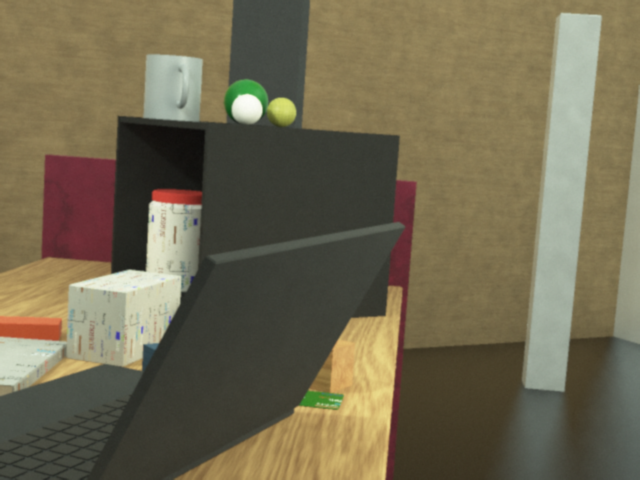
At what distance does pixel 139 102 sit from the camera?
11.830 ft

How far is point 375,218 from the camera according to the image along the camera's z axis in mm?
1352

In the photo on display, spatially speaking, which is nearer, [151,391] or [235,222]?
[151,391]

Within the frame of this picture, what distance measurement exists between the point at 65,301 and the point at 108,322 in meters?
0.35

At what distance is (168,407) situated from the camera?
614 mm

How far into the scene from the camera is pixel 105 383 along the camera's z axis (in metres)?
0.90

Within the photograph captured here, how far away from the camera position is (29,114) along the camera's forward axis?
3.42 m

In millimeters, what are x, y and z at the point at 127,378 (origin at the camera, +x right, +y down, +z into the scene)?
(-182, 131, 922)

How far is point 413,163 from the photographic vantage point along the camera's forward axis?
4223mm

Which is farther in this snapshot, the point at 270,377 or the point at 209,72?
the point at 209,72

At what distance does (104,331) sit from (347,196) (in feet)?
1.43

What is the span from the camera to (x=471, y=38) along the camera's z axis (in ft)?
14.04

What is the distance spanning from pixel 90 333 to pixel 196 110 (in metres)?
0.50

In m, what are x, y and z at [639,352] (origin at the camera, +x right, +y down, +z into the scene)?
(1.504, 0.530, 4.596)

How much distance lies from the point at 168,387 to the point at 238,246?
25.82 inches

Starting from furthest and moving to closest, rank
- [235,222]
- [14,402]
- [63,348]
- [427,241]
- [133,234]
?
[427,241] > [133,234] > [235,222] > [63,348] > [14,402]

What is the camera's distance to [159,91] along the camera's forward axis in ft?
4.59
